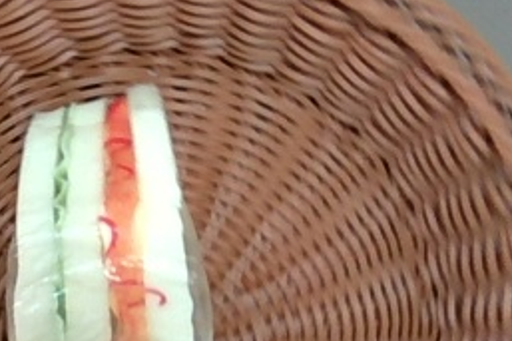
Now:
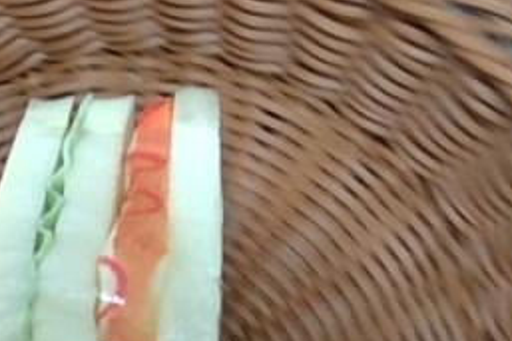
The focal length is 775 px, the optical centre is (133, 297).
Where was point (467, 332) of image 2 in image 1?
[417, 283]
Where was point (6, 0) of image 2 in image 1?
[53, 6]
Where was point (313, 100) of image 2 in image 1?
[298, 95]
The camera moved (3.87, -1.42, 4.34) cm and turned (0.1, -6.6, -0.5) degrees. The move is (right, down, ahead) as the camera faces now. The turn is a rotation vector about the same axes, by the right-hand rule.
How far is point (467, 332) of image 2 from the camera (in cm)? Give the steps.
Match in image 1: (417, 283)
Lens distortion: small
Without the rotation = (417, 283) rotated by (-0.1, 6.6, 0.5) degrees = (523, 287)
Shift in x = 523 - 467 = 56 px
Pixels from centre = 523 - 133 = 390 px
Depth = (focal length × move right - pixels from centre × move ahead) / shift = (775 × 3.87 - 390 × 4.34) / 56 = (2999.25 - 1692.6) / 56 = 1306.65 / 56 = 23.3 cm
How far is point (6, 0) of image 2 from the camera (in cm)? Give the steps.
Match in image 1: (53, 6)
Lens distortion: small
Without the rotation = (53, 6) rotated by (-0.1, 6.6, 0.5) degrees = (145, 9)
Shift in x = 145 - 6 = 139 px
Pixels from centre = 145 - 133 = 12 px
Depth = (focal length × move right - pixels from centre × move ahead) / shift = (775 × 3.87 - 12 × 4.34) / 139 = (2999.25 - 52.08) / 139 = 2947.17 / 139 = 21.2 cm
